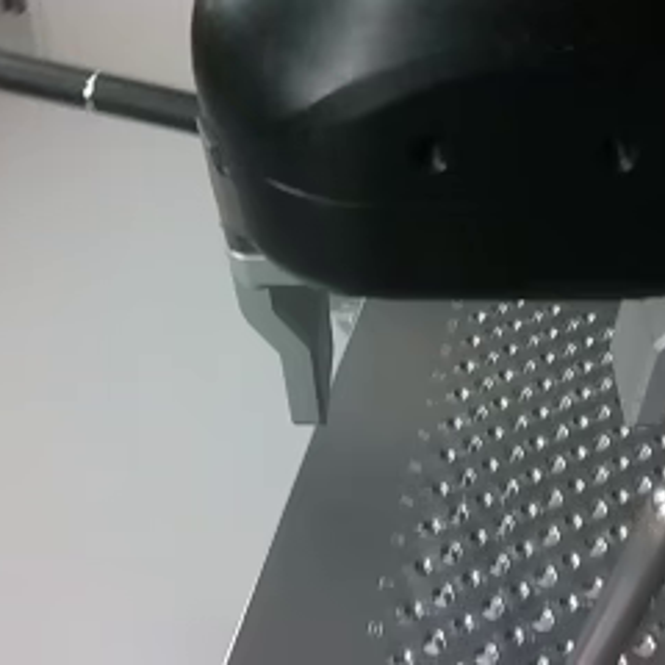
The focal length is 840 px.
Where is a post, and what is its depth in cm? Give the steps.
Position in the image: (635, 569)
Edges: (615, 568), (657, 588)
Size in pixels = √((657 − 615)² + (588 − 568)²) = 47 px
Physical size ≈ 1.0 cm
Distance = focal length × physical size / size in pixels = 840 × 1.0 / 47 = 17.9 cm
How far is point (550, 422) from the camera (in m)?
0.408
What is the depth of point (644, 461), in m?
0.398
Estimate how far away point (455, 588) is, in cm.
33.7
